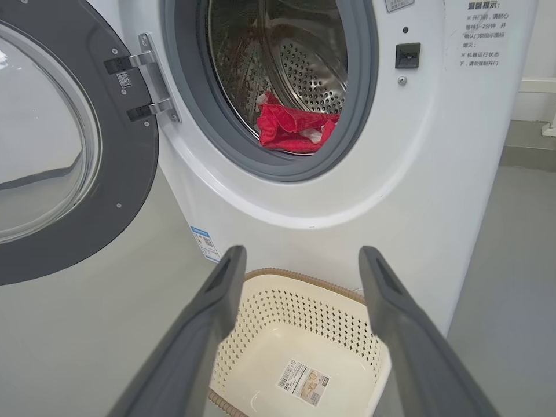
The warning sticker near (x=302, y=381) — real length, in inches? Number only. 2.8
